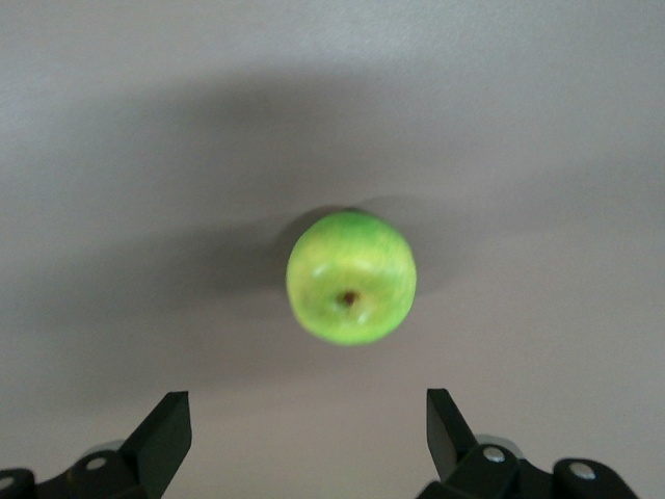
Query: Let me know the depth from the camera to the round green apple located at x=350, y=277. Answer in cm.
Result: roughly 23.6 centimetres
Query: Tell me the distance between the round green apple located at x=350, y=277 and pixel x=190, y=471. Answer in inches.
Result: roughly 11.6 inches
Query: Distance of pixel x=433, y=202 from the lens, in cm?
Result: roughly 28.0 centimetres
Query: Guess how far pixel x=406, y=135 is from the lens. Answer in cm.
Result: roughly 26.0 centimetres
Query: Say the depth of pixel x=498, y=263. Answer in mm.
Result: roughly 300 millimetres
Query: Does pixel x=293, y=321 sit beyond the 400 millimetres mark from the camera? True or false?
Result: false
